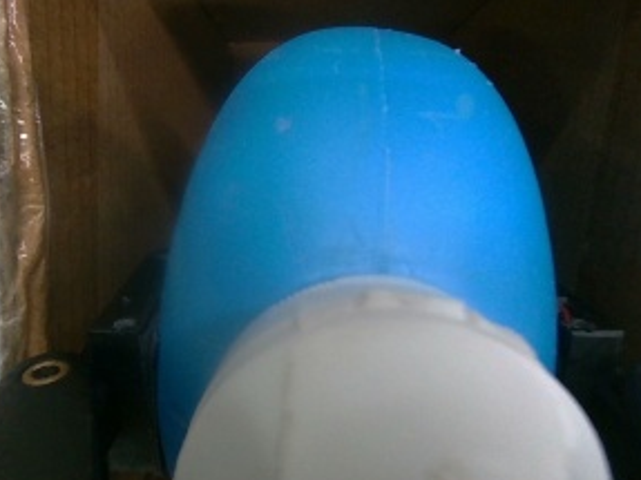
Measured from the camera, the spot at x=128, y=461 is 0.086m away.
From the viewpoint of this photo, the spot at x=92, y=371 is 0.078m away.
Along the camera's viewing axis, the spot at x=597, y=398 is 0.091m out.
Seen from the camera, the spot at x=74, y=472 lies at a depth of 0.058m.
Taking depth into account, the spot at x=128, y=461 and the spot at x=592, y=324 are 0.090m apart.
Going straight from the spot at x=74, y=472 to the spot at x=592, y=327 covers 0.090m.
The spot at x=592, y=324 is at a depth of 0.095m.
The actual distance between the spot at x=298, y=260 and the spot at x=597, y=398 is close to 0.061m.
